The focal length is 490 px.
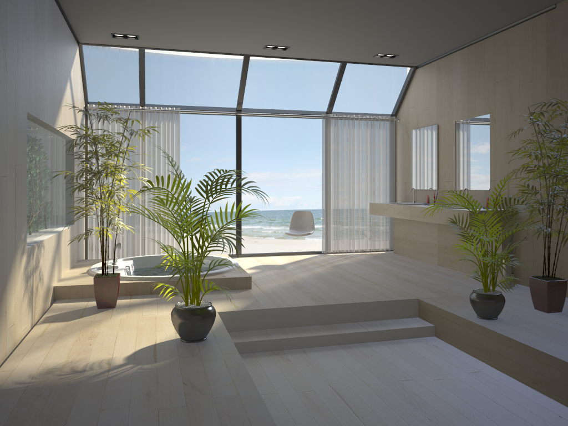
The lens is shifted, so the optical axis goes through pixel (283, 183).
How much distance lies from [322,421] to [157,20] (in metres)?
4.14

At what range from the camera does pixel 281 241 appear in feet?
57.6

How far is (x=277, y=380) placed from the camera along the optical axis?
3267 millimetres

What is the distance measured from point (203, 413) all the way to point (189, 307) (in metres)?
1.04

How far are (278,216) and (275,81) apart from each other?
481 centimetres

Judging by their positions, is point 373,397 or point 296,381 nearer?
point 373,397

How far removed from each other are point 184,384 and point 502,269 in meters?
3.63

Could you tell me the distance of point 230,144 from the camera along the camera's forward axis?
17.4 metres

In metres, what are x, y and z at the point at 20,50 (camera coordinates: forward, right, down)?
(3.31, -1.78, -0.90)

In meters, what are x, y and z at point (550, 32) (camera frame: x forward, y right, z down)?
(4.73, 2.57, -1.46)

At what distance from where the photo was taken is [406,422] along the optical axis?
2693mm

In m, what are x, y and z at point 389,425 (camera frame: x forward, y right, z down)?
(2.66, 0.57, 1.31)

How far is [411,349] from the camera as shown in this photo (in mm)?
3884

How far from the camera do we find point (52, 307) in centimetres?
419

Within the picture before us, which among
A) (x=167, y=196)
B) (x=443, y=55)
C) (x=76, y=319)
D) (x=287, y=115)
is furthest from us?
(x=287, y=115)

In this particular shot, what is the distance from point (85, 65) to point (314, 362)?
14499 mm

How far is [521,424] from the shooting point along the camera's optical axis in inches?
105

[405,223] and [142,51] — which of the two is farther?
[405,223]

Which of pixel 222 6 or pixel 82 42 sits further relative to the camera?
pixel 82 42

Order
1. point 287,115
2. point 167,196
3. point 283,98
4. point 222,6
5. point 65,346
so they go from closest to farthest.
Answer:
point 167,196 < point 65,346 < point 222,6 < point 287,115 < point 283,98

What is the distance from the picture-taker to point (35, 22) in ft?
12.2

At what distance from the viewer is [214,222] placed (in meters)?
17.2

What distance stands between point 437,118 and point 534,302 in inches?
122
